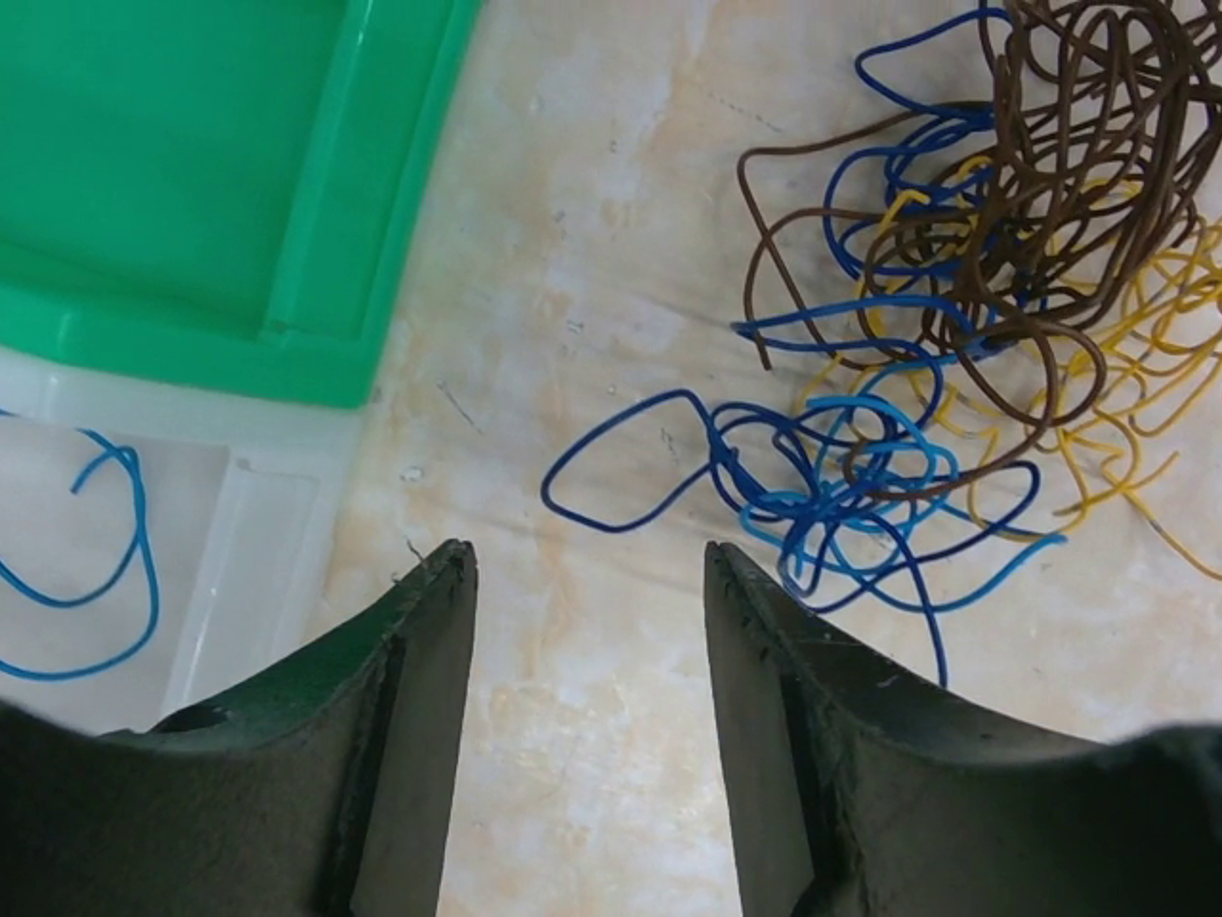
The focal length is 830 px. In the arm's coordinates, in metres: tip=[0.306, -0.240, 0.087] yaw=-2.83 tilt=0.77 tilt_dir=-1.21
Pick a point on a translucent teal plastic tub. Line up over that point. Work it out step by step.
Translucent teal plastic tub: at (105, 182)
Spot straight below the gripper: (602, 501)
Error right in the picture ≈ -0.126 m
Error up in the picture ≈ 0.083 m
Picture right, in the arm's axes = (cos(yaw), sin(yaw)) = (cos(-2.83), sin(-2.83)) = (-0.952, -0.307)
Picture up, in the arm's axes = (-sin(yaw), cos(yaw)) = (0.307, -0.952)
Move = error right × picture right + error up × picture up = -0.126 × (-0.952, -0.307) + 0.083 × (0.307, -0.952) = (0.145, -0.040) m
Goal = tip + move = (0.306, -0.240) + (0.145, -0.040) = (0.451, -0.280) m
Length of the move = √(0.145² + (-0.040)²) = 0.150 m
Lined up already (within 0.02 m)? 0.150 ≥ 0.02, so no
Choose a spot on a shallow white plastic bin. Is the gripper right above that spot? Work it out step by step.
Shallow white plastic bin: at (245, 459)
Spot straight below the gripper: (602, 501)
Error right in the picture ≈ -0.074 m
Error up in the picture ≈ 0.016 m
Picture right, in the arm's axes = (cos(yaw), sin(yaw)) = (cos(-2.83), sin(-2.83)) = (-0.952, -0.307)
Picture up, in the arm's axes = (-sin(yaw), cos(yaw)) = (0.307, -0.952)
Move = error right × picture right + error up × picture up = -0.074 × (-0.952, -0.307) + 0.016 × (0.307, -0.952) = (0.075, 0.007) m
Goal = tip + move = (0.306, -0.240) + (0.075, 0.007) = (0.381, -0.233) m
Length of the move = √(0.075² + 0.007²) = 0.075 m
Lined up (within 0.02 m)? 0.075 ≥ 0.02, so no
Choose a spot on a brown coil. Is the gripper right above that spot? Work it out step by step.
Brown coil: at (1100, 153)
Spot straight below the gripper: (602, 501)
Error right in the picture ≈ 0.116 m
Error up in the picture ≈ 0.086 m
Picture right, in the arm's axes = (cos(yaw), sin(yaw)) = (cos(-2.83), sin(-2.83)) = (-0.952, -0.307)
Picture up, in the arm's axes = (-sin(yaw), cos(yaw)) = (0.307, -0.952)
Move = error right × picture right + error up × picture up = 0.116 × (-0.952, -0.307) + 0.086 × (0.307, -0.952) = (-0.084, -0.117) m
Goal = tip + move = (0.306, -0.240) + (-0.084, -0.117) = (0.222, -0.357) m
Length of the move = √((-0.084)² + (-0.117)²) = 0.144 m
Lined up (within 0.02 m)? 0.144 ≥ 0.02, so no
